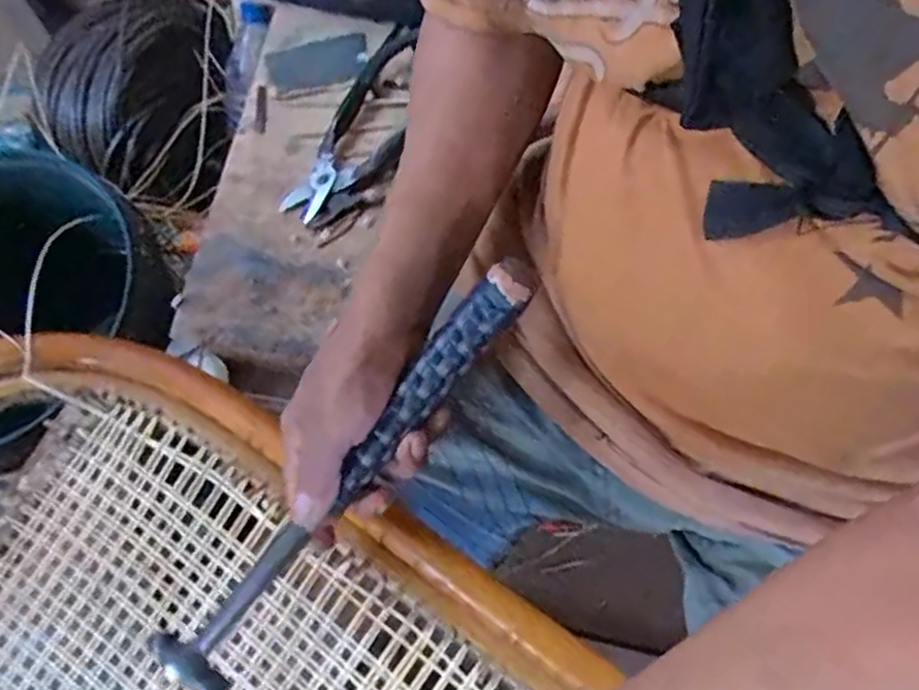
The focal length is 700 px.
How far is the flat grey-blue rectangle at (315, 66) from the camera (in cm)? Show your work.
Edge pixels: (267, 75), (366, 52)
True size ~ 9.8 cm
Apparent size = sqrt((366 - 267)**2 + (75 - 52)**2) = 102 px
Depth = focal length * true size / apparent size = 700 * 9.8 / 102 = 67.3 cm
